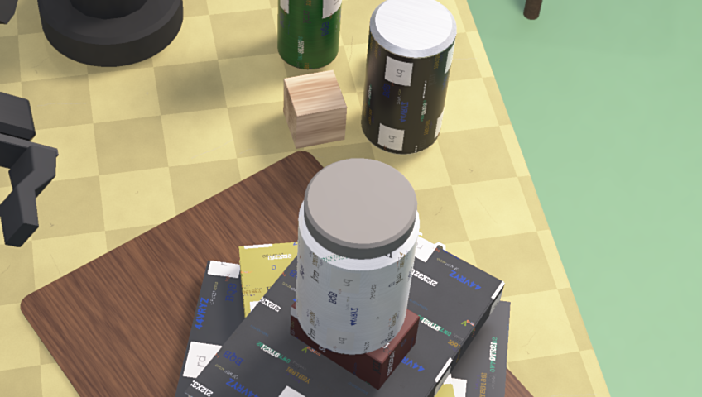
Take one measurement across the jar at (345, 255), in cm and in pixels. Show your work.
Real size ≈ 7.0 cm
Endpoints: (297, 254), (414, 257)
Size in pixels = √((414 - 297)² + (257 - 254)²) = 117 px
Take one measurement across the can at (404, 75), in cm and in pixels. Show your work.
Real size ≈ 6.5 cm
Endpoints: (365, 72), (448, 80)
Size in pixels = √((448 - 365)² + (80 - 72)²) = 83 px
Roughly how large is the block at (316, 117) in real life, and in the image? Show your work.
Real size ≈ 5.6 cm
Endpoints: (308, 74), (321, 143)
Size in pixels = √((321 - 308)² + (143 - 74)²) = 70 px
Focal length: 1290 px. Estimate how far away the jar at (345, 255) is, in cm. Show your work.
Distance from the camera = focal length × real size / size in pixels = 1290 × 7.0 / 117 = 77.2 cm
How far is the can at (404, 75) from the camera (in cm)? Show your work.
Distance from the camera = focal length × real size / size in pixels = 1290 × 6.5 / 83 = 101.0 cm
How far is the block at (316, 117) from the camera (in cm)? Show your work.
Distance from the camera = focal length × real size / size in pixels = 1290 × 5.6 / 70 = 103.2 cm
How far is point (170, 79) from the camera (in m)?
1.09
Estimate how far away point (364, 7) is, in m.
1.15
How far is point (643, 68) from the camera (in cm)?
217.6
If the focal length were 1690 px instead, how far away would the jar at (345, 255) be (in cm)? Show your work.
Distance from the camera = focal length × real size / size in pixels = 1690 × 7.0 / 117 = 101.1 cm
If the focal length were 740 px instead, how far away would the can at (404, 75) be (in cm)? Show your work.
Distance from the camera = focal length × real size / size in pixels = 740 × 6.5 / 83 = 58.0 cm
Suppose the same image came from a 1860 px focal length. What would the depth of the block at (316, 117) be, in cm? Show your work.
Distance from the camera = focal length × real size / size in pixels = 1860 × 5.6 / 70 = 148.8 cm
